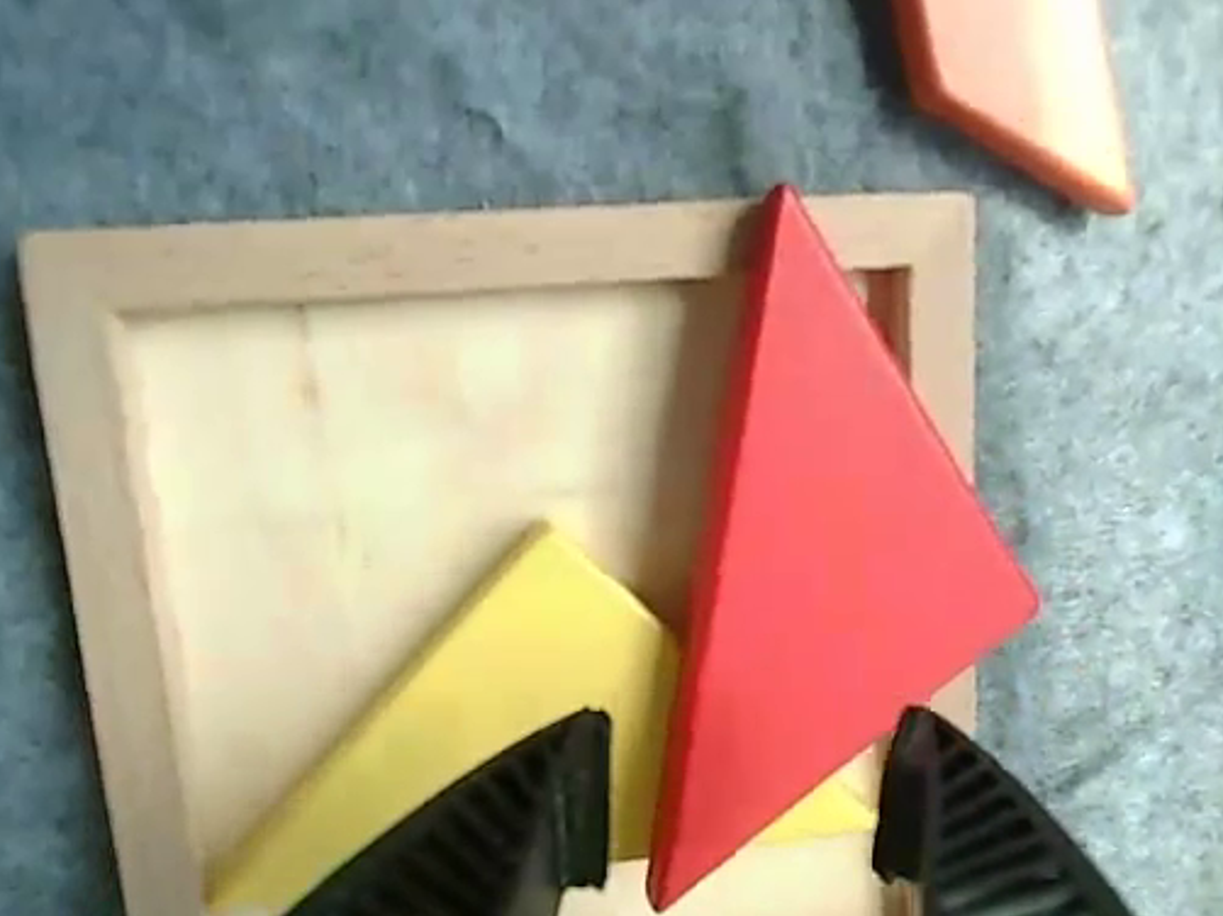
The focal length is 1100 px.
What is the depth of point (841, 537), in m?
0.147
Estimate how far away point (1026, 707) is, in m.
0.176
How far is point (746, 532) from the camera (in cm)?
14.5
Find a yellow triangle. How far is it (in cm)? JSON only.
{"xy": [551, 639], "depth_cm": 14.8}
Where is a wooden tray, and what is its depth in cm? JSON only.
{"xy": [308, 420], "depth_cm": 14.4}
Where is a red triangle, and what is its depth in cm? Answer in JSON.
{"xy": [861, 578], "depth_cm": 14.9}
